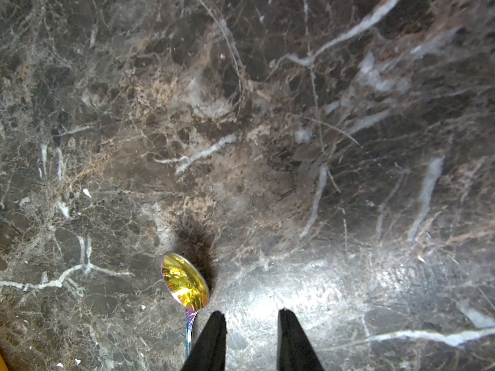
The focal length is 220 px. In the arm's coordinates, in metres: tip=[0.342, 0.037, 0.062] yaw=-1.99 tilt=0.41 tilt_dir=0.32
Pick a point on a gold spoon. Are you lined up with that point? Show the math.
Gold spoon: pixel (184, 282)
Spot straight below the gripper: (273, 262)
Offset right in the picture ≈ -0.057 m
Offset up in the picture ≈ -0.014 m
Picture right, in the arm's axes = (cos(yaw), sin(yaw)) = (cos(-1.99), sin(-1.99)) = (-0.407, -0.913)
Picture up, in the arm's axes = (-sin(yaw), cos(yaw)) = (0.913, -0.407)
Move = offset right × picture right + offset up × picture up = -0.057 × (-0.407, -0.913) + (-0.014) × (0.913, -0.407) = (0.010, 0.058) m
New position = tip + move = (0.342, 0.037) + (0.010, 0.058) = (0.352, 0.095) m
Distance to move = √(0.010² + 0.058²) = 0.059 m
Lined up (within 0.02 m)? 0.059 ≥ 0.02, so no
